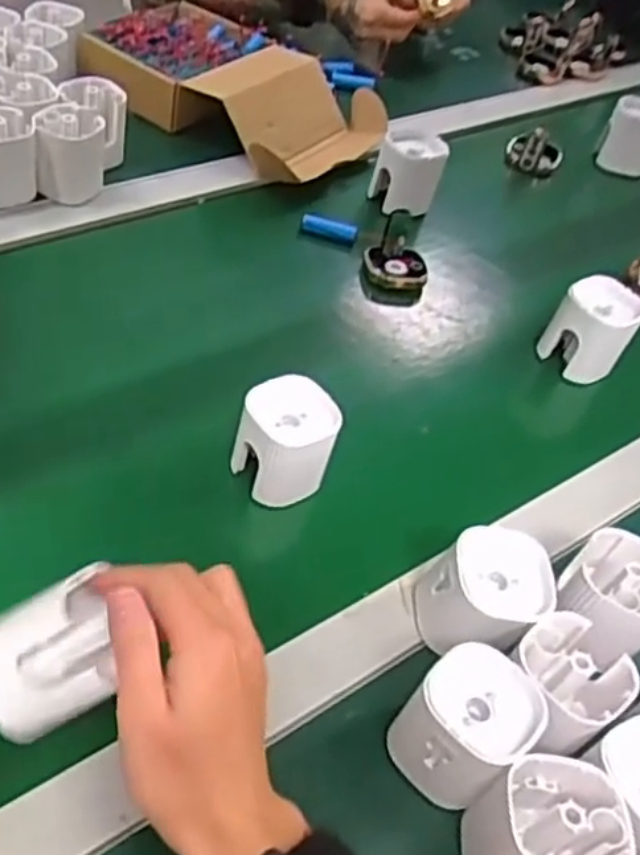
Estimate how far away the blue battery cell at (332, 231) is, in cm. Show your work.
Edges: (300, 221), (357, 238)
Actual span ~ 5.4 cm
Span in the image = sqrt((357 - 300)**2 + (238 - 221)**2) = 59 px
Focal length ~ 840 px
Depth = focal length * actual span / span in the image = 840 * 5.4 / 59 = 76.9 cm
